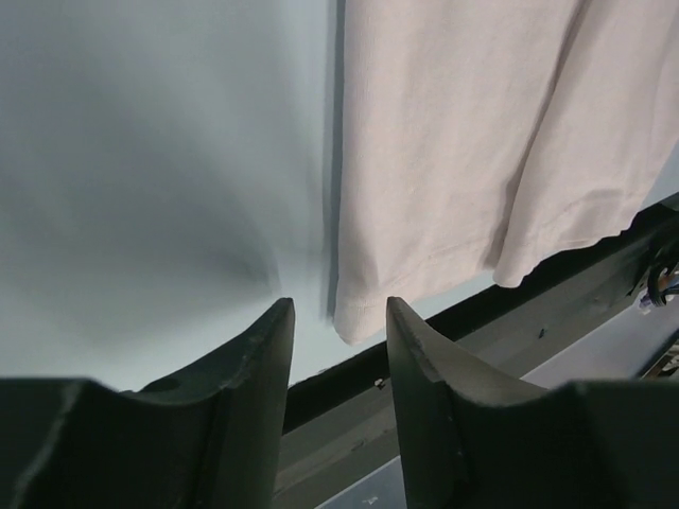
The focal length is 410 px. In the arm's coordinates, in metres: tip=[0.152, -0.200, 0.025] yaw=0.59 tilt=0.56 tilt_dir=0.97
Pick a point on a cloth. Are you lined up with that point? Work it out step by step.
Cloth: pixel (510, 124)
Where the gripper would land: (314, 273)
Error right in the picture: about 0.090 m
Error up in the picture: about 0.042 m
Picture right, in the arm's axes = (cos(yaw), sin(yaw)) = (cos(0.59), sin(0.59)) = (0.831, 0.556)
Picture up, in the arm's axes = (-sin(yaw), cos(yaw)) = (-0.556, 0.831)
Move = error right * picture right + error up * picture up = 0.090 * (0.831, 0.556) + 0.042 * (-0.556, 0.831) = (0.051, 0.085) m
Target = tip + move = (0.152, -0.200) + (0.051, 0.085) = (0.203, -0.115) m
Distance to move = sqrt(0.051^2 + 0.085^2) = 0.099 m
Lined up (within 0.02 m)? 0.099 >= 0.02, so no
